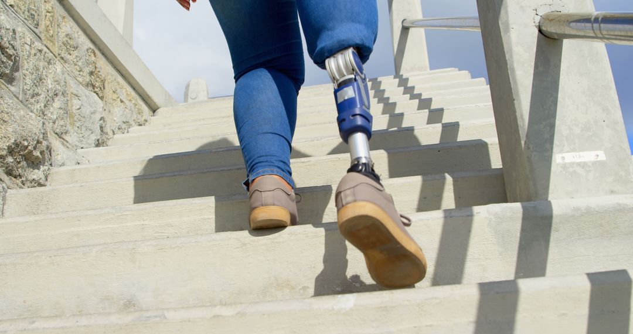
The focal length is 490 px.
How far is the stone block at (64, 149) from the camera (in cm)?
222.1
